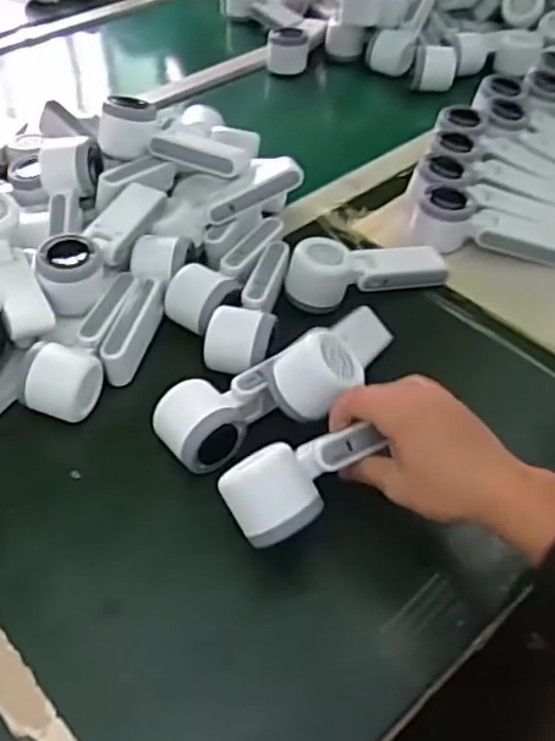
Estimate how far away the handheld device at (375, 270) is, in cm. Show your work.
Edge pixels: (287, 269), (444, 284)
Real size ~ 15.5 cm
Apparent size = sqrt((444 - 287)**2 + (284 - 269)**2) = 158 px
Focal length ~ 720 px
Distance from the camera = focal length * real size / apparent size = 720 * 15.5 / 158 = 70.6 cm
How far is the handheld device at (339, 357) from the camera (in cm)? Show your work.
Edge pixels: (277, 404), (380, 320)
Real size ~ 11.0 cm
Apparent size = sqrt((380 - 277)**2 + (404 - 320)**2) = 133 px
Distance from the camera = focal length * real size / apparent size = 720 * 11.0 / 133 = 59.5 cm
